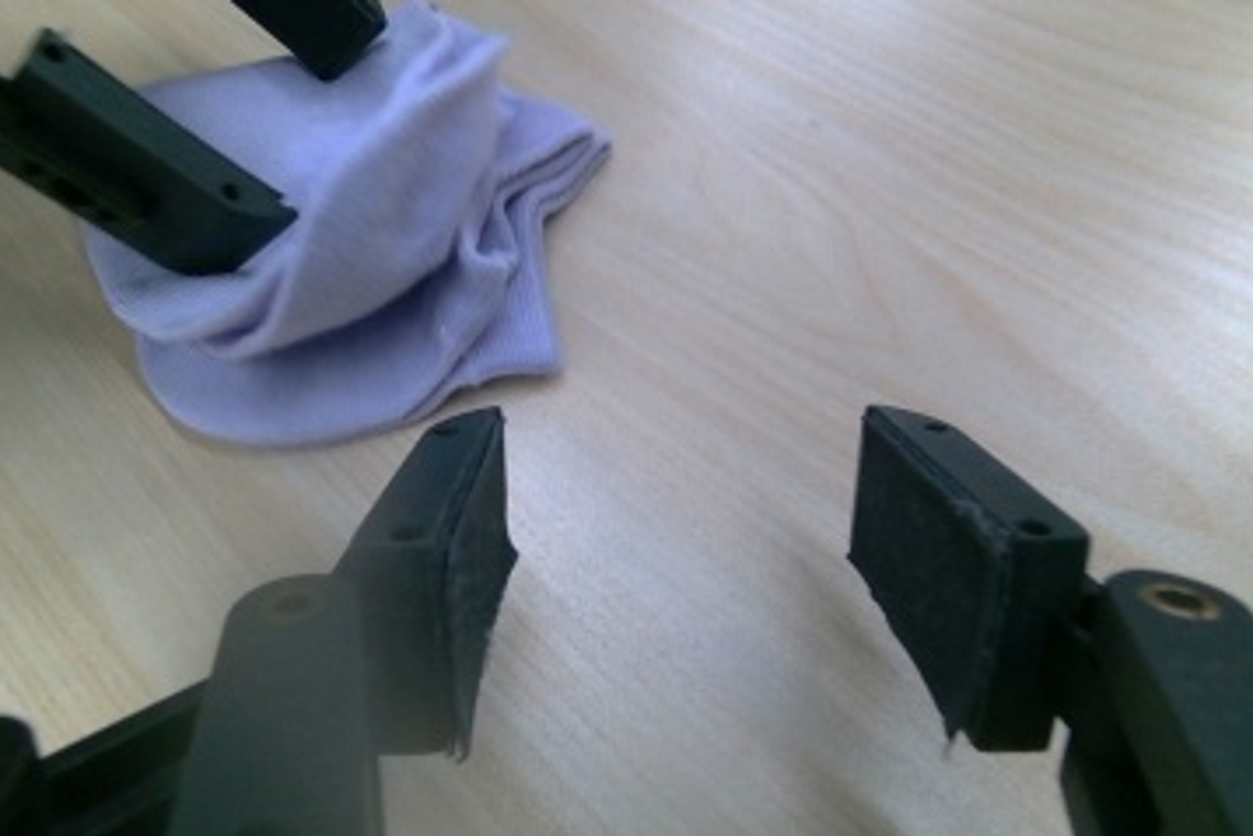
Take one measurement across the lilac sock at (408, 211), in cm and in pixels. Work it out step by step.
Real size ≈ 10.0 cm
Edges: (116, 310), (607, 144)
Apparent size = √((607 - 116)² + (310 - 144)²) = 518 px
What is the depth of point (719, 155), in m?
0.17
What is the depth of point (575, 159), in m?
0.16
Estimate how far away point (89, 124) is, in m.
0.11
